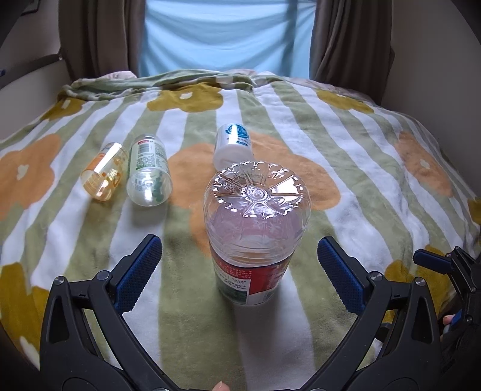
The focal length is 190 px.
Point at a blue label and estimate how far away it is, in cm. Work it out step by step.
Position in the image: (241, 132)
Edge pixels: (227, 127), (247, 133)
Apparent size = √((247 − 227)² + (133 − 127)²) = 21 px
Real size ≈ 3.4 cm
Depth = focal length × real size / apparent size = 190 × 3.4 / 21 = 30.8 cm
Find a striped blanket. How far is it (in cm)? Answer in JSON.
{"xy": [386, 194], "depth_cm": 26.4}
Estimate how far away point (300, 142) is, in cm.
37.6
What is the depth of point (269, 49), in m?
0.943
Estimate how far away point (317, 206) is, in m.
0.245
